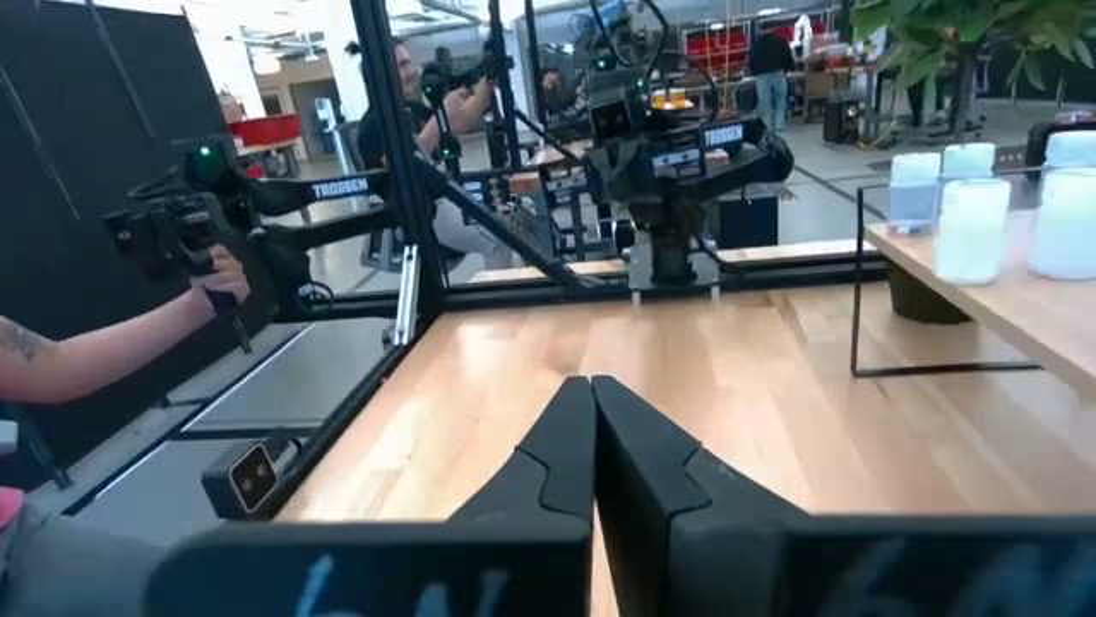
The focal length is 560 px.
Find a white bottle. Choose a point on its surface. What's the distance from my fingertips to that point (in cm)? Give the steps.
Where the fingertips would meet: at (602, 398), depth ≈ 10.9 cm
White bottle: at (1064, 233), depth ≈ 32.6 cm
Forward = object depth - fingertip depth = 32.6 - 10.9 = 21.7 cm
Right of the fingertips ≈ 29.6 cm
Down from the fingertips ≈ -6.0 cm
Straight-line distance = √(forward² + right² + down²) = √(21.7² + 29.6² + (-6.0)²) = 37.2 cm
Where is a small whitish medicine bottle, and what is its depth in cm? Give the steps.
Pixel: (971, 230)
Edges: (967, 283), (976, 180)
Size in the image = √((976 - 967)² + (283 - 180)²) = 103 px
Actual size ≈ 6.3 cm
Distance = focal length · actual size / size in the image = 560 · 6.3 / 103 = 34.3 cm
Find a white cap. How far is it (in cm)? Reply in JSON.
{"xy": [915, 168], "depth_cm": 43.2}
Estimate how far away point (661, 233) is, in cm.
76.3
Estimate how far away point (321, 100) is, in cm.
398.6
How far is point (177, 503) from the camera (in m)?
2.01
